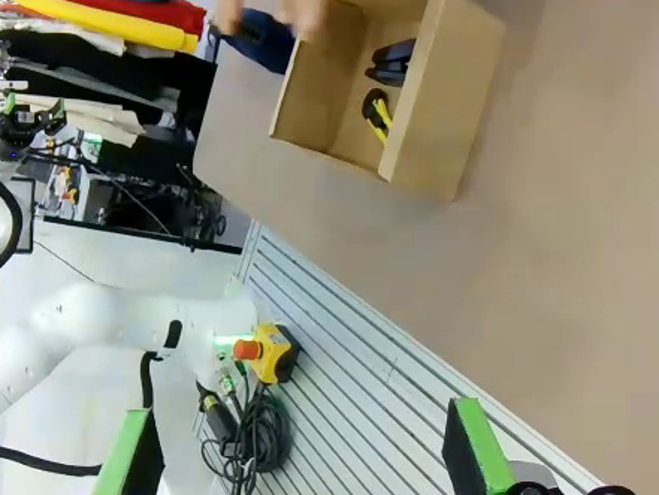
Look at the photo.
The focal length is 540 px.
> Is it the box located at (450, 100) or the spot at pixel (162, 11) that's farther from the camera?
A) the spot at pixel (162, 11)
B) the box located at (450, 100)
A
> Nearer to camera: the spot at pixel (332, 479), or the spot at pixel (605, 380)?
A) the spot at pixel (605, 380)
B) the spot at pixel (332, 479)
A
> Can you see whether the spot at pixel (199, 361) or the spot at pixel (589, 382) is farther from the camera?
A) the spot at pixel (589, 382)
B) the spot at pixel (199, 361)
B
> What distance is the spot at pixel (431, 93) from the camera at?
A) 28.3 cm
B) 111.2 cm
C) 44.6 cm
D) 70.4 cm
C
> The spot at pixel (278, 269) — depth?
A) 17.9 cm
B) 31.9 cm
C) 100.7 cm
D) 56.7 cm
C
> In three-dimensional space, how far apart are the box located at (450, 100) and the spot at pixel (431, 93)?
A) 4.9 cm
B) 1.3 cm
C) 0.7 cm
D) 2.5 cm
D
